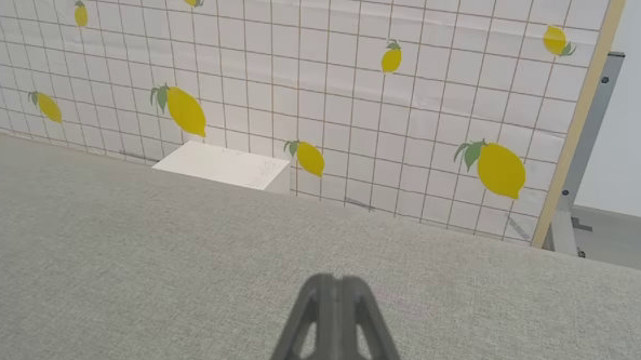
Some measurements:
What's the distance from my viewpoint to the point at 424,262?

I'd say 0.375 meters.

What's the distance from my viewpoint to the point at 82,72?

I'd say 1.068 meters.

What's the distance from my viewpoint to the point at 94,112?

I'd say 1.106 meters.

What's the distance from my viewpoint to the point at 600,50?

I'd say 0.754 meters.

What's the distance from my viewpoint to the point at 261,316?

I'd say 0.311 meters.

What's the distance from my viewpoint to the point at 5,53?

I'd say 1.109 meters.

